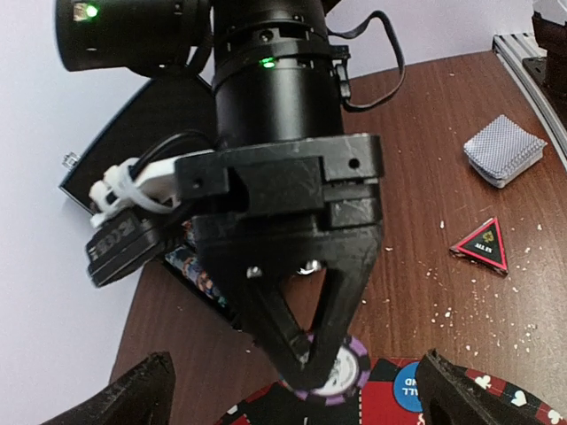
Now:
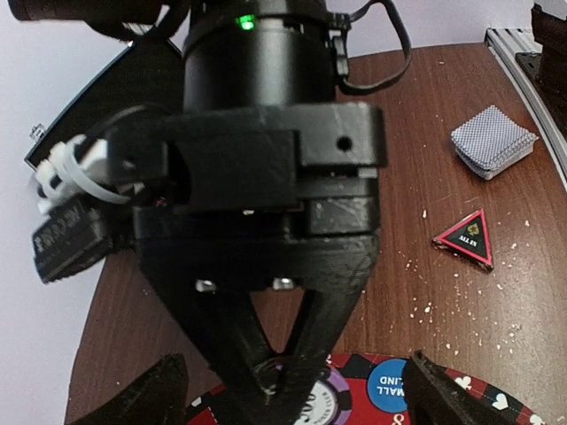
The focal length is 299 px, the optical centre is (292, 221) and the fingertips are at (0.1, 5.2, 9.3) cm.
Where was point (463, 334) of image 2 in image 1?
[482, 336]
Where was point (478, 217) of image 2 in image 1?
[493, 224]
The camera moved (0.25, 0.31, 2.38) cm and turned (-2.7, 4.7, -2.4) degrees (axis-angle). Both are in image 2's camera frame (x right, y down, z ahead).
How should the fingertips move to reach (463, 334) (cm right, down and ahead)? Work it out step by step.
Match in image 1: (482, 336)
Lens distortion: too large to triangulate
Estimated depth ~ 22.5 cm
Right of the camera ~ 15.4 cm
Down from the camera ~ 10.1 cm
Offset = (right, down, depth) - fingertips = (15.4, 10.1, 22.5) - (0.1, 5.2, 9.3) = (15.3, 4.9, 13.2) cm
Would the fingertips close on that exact spot? no
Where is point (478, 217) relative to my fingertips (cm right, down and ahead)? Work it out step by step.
Match in image 1: (493, 224)
Lens distortion: too large to triangulate
Estimated depth ~ 26.3 cm
Right of the camera ~ 18.9 cm
Down from the camera ~ -0.4 cm
Offset = (right, down, depth) - fingertips = (18.9, -0.4, 26.3) - (0.1, 5.2, 9.3) = (18.8, -5.6, 17.0) cm
Would the fingertips close on that exact spot? no
